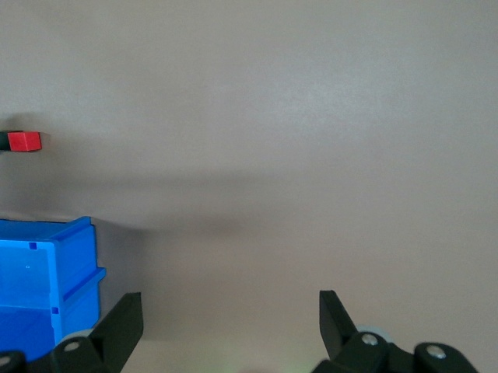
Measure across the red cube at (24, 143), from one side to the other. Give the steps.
Actual size ~ 3.7 cm
Opposite edges: (24, 131), (24, 151)
Apparent size = 151 - 131 = 20 px
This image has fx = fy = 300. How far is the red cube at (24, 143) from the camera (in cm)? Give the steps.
Depth = focal length * actual size / apparent size = 300 * 3.7 / 20 = 55.5 cm
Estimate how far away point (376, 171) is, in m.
0.577
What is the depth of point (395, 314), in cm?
63.0
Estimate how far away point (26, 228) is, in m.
0.580
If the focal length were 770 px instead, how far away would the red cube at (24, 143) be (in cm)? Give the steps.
Depth = focal length * actual size / apparent size = 770 * 3.7 / 20 = 142.4 cm
